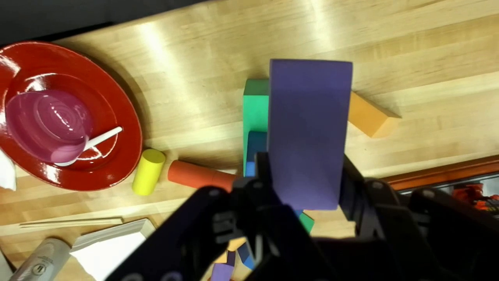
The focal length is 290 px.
(1) how long the purple block is?
Solution: Around 2.9 inches
(2) How wide is the purple block, so I know how far to open the claw?
Solution: Around 1.5 inches
